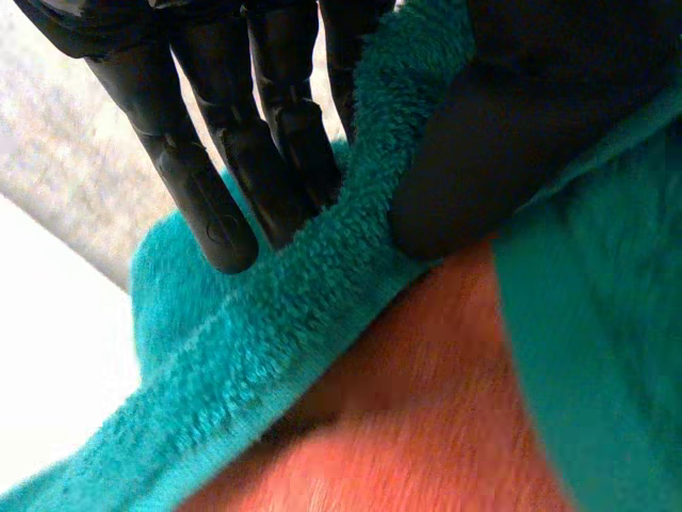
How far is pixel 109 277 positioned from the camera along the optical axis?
0.50m

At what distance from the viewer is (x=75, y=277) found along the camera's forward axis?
459 mm

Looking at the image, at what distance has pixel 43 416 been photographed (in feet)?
1.55

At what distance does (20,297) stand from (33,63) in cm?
25.0

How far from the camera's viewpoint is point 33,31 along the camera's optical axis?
1.441ft

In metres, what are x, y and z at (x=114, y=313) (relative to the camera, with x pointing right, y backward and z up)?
(-0.259, -0.474, -0.061)

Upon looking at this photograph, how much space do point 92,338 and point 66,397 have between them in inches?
3.05

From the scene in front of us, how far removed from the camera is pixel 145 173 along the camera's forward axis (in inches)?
19.06

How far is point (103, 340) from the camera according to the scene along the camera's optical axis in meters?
0.47

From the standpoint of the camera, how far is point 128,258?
49.7 centimetres

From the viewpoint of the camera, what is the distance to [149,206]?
0.49 m

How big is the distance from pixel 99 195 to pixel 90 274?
0.09 meters

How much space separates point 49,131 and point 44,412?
31.6cm

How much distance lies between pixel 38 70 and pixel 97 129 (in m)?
0.08

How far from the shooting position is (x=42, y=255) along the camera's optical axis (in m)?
0.45

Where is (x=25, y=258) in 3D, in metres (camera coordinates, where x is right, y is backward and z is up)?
(-0.338, -0.442, 0.001)

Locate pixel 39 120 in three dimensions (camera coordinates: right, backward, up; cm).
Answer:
(-33.2, -45.5, 15.3)
